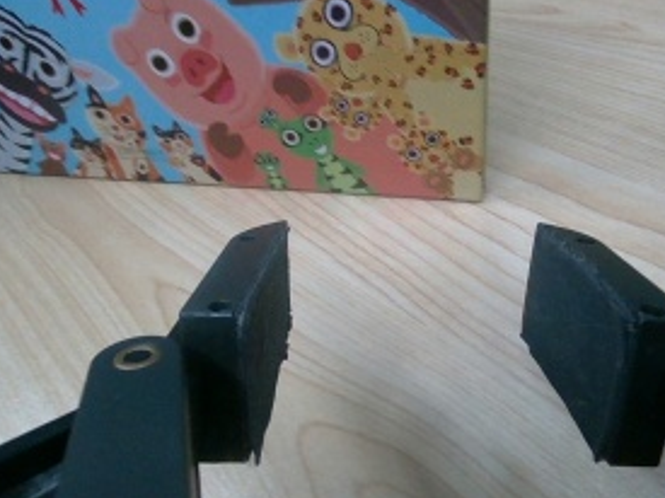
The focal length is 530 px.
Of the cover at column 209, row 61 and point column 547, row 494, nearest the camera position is point column 547, row 494.
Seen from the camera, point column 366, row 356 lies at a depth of 15 cm.
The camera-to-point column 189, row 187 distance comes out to 22 cm.
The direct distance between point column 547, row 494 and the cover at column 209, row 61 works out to 16 cm.
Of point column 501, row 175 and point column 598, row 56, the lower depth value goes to point column 501, row 175.
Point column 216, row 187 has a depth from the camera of 21 cm.
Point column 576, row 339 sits 8 cm from the camera.
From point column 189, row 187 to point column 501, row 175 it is 12 cm.
